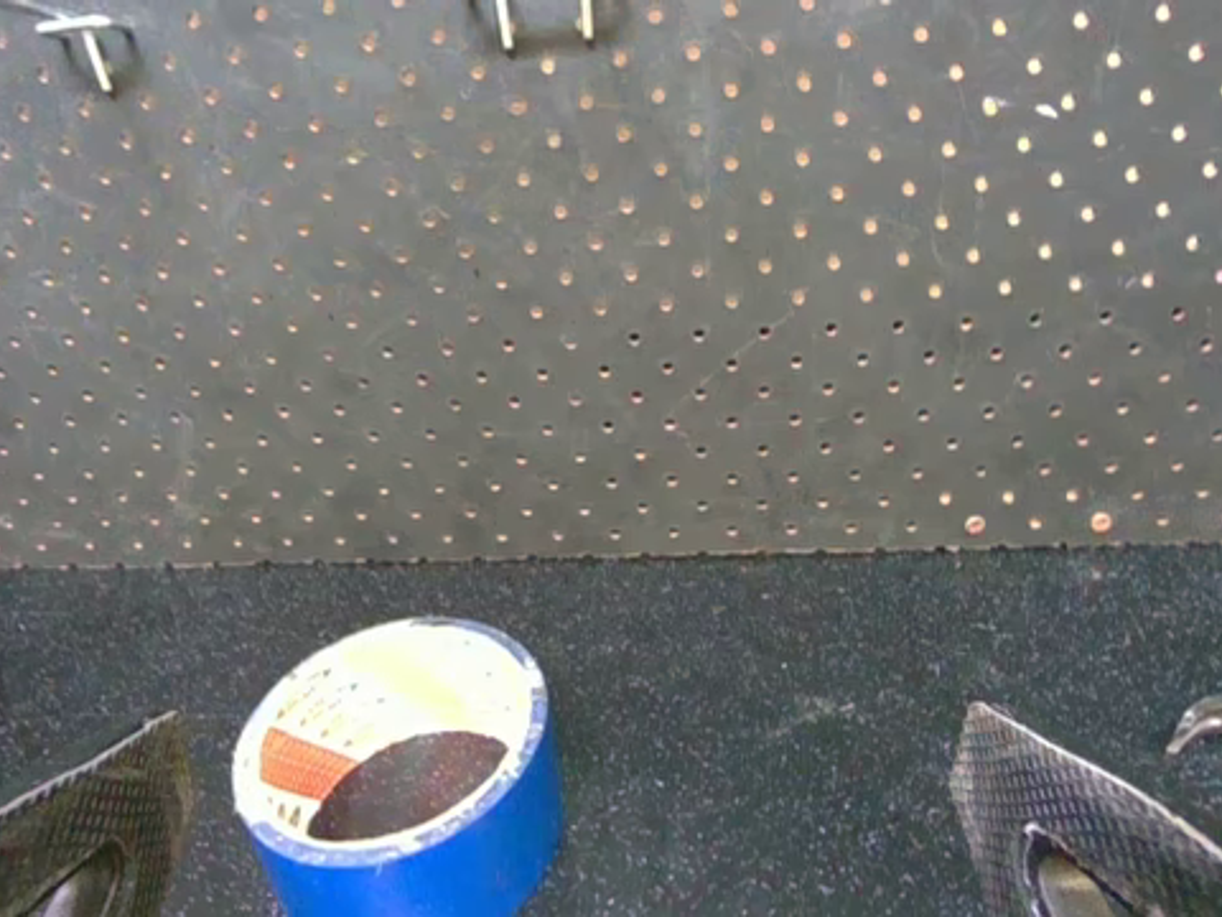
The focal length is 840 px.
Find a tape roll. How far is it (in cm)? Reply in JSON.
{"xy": [393, 755], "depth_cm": 28.9}
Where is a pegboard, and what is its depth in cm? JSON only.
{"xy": [800, 276], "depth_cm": 31.2}
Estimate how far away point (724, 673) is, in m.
0.31
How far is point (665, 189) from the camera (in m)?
0.30
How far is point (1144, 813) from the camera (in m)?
0.07
